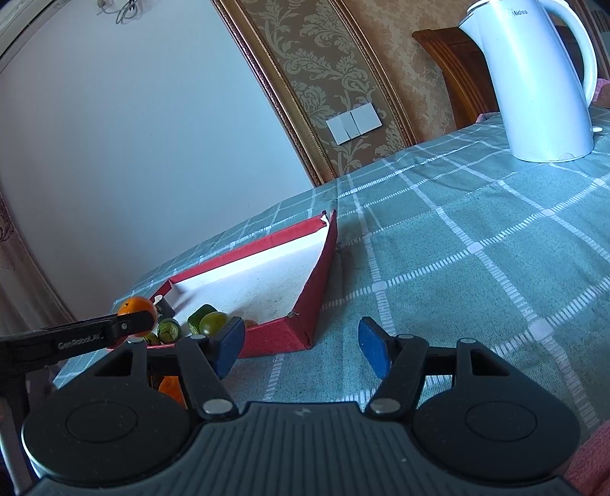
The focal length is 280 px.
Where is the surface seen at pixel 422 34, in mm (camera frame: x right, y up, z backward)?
(462, 845, -777)

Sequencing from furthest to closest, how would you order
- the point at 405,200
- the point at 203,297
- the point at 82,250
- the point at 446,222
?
the point at 82,250
the point at 203,297
the point at 405,200
the point at 446,222

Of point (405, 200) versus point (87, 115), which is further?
point (87, 115)

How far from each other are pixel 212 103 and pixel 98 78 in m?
0.538

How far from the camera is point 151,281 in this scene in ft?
2.309

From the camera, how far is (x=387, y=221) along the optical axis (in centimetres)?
33.8

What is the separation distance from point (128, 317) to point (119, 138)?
0.976 meters

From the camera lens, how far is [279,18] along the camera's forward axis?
70.1 cm

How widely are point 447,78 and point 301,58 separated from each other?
0.534m

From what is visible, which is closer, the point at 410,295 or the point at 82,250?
the point at 410,295

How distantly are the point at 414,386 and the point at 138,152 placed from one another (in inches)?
42.72

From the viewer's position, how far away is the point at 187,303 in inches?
16.41

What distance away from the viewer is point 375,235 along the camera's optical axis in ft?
1.046

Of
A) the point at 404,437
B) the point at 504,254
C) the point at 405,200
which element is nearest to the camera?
the point at 404,437

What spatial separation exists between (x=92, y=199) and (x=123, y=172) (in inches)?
7.37

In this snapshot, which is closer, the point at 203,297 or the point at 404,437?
the point at 404,437

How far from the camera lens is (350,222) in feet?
1.283

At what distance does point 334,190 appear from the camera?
1.909 ft

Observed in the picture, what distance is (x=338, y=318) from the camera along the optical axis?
22.7 centimetres

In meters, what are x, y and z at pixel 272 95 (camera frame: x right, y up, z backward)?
(-0.093, 0.492, -0.782)

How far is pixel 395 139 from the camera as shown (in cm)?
88.3

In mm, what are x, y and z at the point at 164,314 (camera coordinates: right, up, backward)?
(-207, -89, -387)

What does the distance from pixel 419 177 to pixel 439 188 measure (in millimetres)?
72
